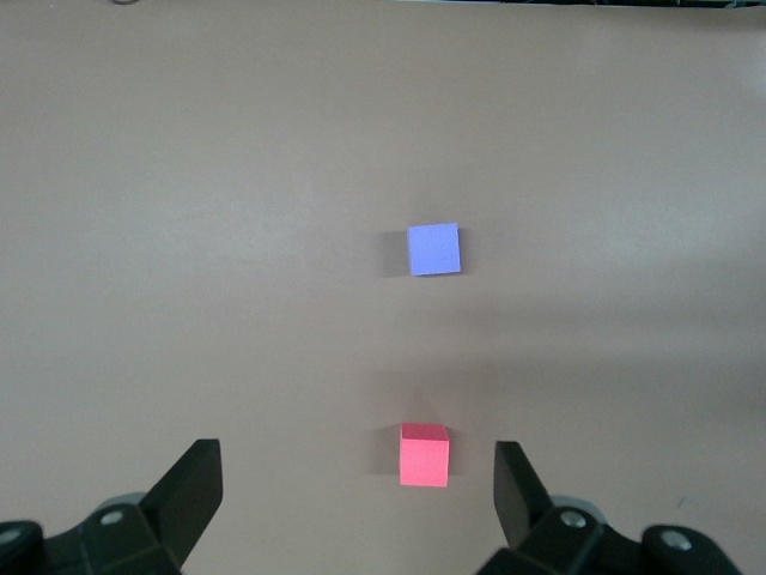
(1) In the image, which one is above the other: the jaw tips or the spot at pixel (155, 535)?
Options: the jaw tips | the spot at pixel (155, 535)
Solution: the jaw tips
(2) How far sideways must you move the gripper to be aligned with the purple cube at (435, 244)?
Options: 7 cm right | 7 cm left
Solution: 7 cm right
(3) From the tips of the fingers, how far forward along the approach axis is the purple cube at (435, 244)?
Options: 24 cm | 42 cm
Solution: 42 cm
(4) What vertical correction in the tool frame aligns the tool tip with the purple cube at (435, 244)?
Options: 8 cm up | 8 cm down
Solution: 8 cm up
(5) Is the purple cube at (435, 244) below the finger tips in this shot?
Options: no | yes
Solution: no
